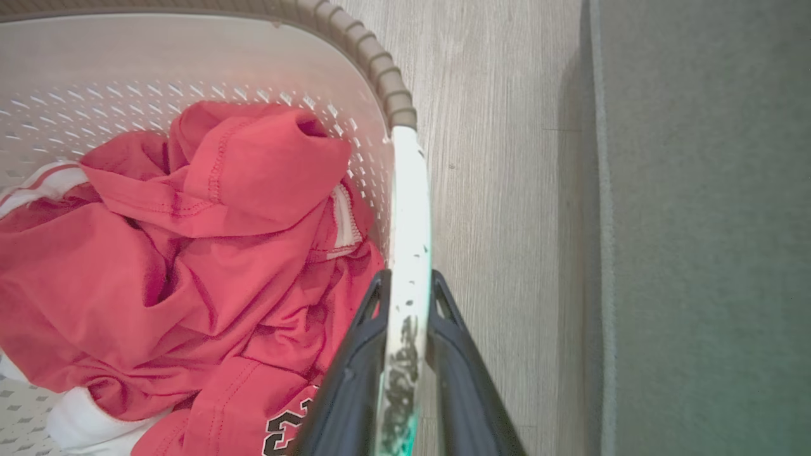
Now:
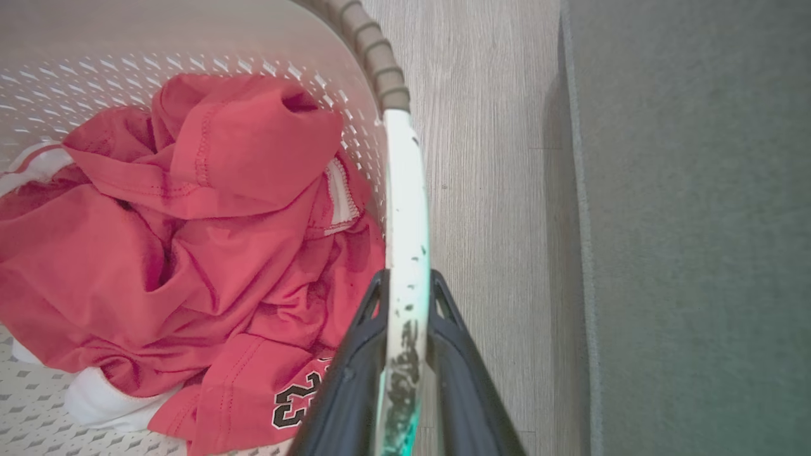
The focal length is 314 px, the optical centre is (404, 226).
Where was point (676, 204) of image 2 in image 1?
[723, 178]
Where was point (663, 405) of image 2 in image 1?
[693, 404]
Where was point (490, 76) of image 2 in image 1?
[505, 52]
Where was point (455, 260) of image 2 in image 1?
[460, 245]
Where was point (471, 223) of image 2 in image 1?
[479, 207]
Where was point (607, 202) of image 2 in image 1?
[636, 180]
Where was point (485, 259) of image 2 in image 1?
[491, 244]
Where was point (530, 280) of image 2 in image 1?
[538, 268]
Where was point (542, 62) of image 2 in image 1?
[560, 38]
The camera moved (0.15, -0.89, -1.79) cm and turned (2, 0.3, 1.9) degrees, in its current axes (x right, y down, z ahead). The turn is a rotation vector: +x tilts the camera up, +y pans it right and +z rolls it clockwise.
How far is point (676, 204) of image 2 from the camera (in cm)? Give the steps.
Match in image 1: (723, 178)
Lens distortion: too large to triangulate
Depth ~ 13.7 cm
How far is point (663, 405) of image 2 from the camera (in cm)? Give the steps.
Match in image 1: (693, 404)
Lens distortion: too large to triangulate
Depth ~ 14.0 cm
